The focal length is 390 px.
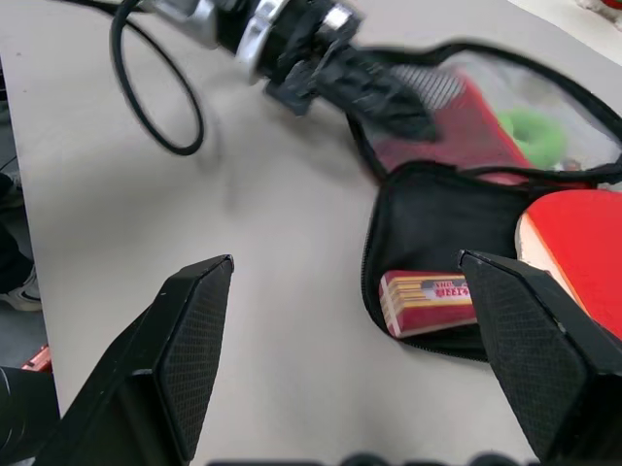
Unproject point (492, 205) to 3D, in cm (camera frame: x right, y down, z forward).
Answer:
(12.5, -1.8, 25.3)

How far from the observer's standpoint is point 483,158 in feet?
0.897

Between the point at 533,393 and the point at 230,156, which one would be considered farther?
the point at 230,156

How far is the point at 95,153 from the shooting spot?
26.9 cm

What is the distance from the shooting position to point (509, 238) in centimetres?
24.4

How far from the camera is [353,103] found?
0.709ft

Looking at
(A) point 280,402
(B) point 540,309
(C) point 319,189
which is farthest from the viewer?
(C) point 319,189

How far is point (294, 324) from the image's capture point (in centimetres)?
21.4

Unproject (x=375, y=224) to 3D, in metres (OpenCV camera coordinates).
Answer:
(0.044, -0.005, 0.235)

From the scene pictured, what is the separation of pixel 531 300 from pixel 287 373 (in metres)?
0.149

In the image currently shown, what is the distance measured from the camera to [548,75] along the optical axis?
35.7cm

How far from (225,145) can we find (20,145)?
5.65 inches

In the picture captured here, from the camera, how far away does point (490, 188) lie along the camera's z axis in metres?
0.256

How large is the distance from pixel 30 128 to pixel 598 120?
465 millimetres

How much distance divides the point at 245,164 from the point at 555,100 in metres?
0.288

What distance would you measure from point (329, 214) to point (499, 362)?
181 millimetres

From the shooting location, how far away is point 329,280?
23.0 cm

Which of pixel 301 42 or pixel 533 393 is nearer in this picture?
pixel 533 393

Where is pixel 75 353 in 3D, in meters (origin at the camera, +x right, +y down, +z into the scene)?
(-0.116, 0.062, 0.191)

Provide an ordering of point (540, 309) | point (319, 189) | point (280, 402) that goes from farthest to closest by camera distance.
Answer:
point (319, 189) → point (280, 402) → point (540, 309)

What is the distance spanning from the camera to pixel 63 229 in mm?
233

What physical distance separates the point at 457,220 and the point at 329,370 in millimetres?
125

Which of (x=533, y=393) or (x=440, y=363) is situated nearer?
(x=533, y=393)
